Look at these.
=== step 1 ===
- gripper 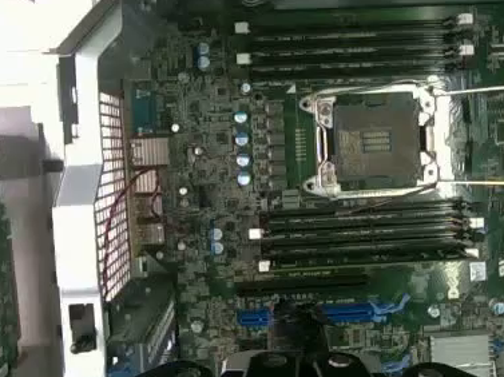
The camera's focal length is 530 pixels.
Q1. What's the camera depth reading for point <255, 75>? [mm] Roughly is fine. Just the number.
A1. 351

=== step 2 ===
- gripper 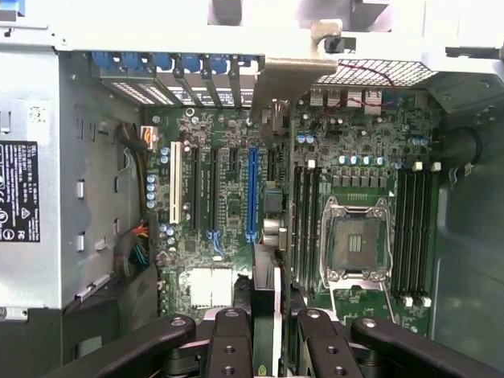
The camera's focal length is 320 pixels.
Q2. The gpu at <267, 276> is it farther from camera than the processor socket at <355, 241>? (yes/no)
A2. No.

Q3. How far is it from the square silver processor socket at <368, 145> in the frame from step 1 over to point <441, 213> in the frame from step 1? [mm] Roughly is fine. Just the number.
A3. 69

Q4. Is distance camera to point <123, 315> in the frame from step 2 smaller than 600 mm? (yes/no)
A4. Yes.

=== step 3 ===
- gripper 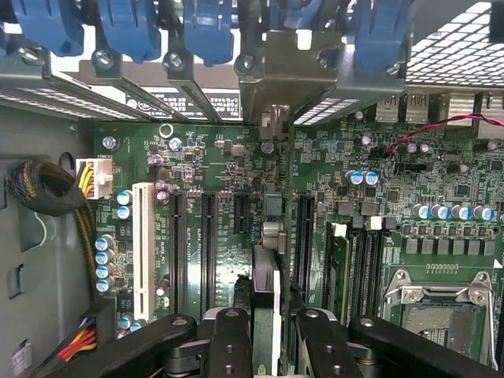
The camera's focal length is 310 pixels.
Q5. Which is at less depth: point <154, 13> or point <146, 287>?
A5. point <154, 13>

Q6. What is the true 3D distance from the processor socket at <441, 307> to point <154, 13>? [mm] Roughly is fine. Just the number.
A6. 236

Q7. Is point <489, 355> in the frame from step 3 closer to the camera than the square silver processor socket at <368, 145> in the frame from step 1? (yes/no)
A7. Yes.

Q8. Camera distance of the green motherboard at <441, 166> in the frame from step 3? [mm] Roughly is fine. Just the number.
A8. 199

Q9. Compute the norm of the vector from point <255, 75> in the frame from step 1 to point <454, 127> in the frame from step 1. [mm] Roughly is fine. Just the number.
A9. 138

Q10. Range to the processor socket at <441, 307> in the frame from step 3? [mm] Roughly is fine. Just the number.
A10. 208

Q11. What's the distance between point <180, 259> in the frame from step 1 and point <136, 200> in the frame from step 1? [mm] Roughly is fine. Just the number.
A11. 54

